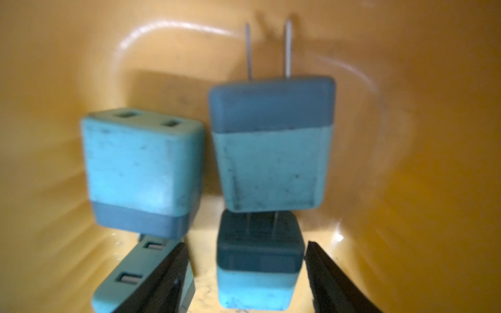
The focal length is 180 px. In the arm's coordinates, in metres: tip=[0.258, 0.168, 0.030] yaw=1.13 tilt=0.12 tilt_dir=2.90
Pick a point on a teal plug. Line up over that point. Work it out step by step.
Teal plug: pixel (257, 270)
Going straight down, the gripper lands at: (248, 255)
Gap right in the image ≈ 0.004 m
Gap up in the image ≈ 0.005 m (measured parallel to the ground, though from here the point appears below the landing spot)
Image right, in the arm's axes = (cos(yaw), sin(yaw)) = (cos(1.13), sin(1.13)) = (0.427, 0.904)
Image up, in the arm's axes = (-sin(yaw), cos(yaw)) = (-0.904, 0.427)
Move = gap right × image right + gap up × image up = 0.004 × (0.427, 0.904) + 0.005 × (-0.904, 0.427) = (-0.003, 0.006) m
New position = tip + move = (0.258, 0.168) + (-0.003, 0.006) = (0.255, 0.174) m
Distance to move = √((-0.003)² + 0.006²) = 0.007 m
Lined up before moving (within 0.02 m)? 0.007 < 0.02, so yes
